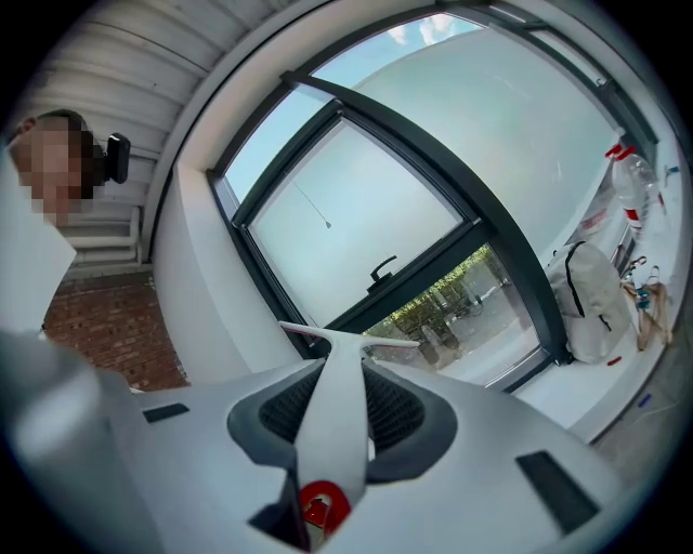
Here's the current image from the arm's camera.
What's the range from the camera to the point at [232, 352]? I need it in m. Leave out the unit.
0.504
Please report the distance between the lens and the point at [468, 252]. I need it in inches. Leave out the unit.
19.1
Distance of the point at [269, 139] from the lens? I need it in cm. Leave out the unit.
81.3
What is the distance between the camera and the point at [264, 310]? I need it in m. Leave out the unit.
0.719
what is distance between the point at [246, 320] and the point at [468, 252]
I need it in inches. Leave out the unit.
35.1
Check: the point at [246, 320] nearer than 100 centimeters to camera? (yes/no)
yes
